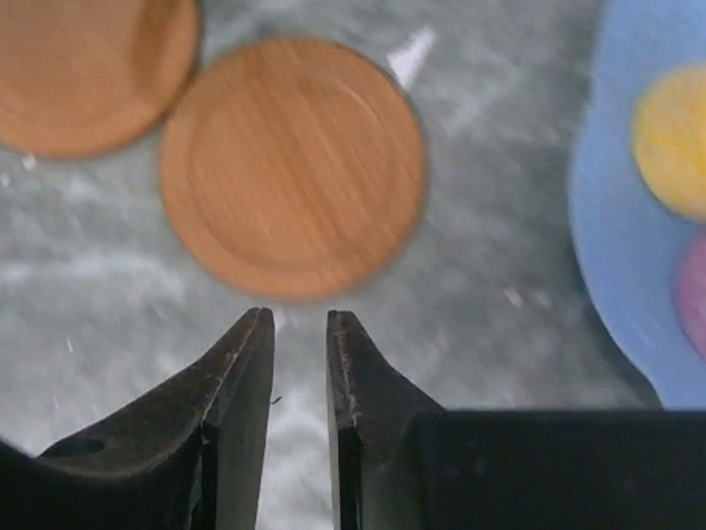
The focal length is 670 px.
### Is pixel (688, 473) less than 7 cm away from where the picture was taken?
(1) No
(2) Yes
2

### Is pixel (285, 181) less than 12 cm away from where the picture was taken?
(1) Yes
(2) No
2

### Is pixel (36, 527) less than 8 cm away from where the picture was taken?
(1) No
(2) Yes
2

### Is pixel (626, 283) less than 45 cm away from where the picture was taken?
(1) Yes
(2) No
1

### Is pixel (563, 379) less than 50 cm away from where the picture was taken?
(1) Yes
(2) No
1

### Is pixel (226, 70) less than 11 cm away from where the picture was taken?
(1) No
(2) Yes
1

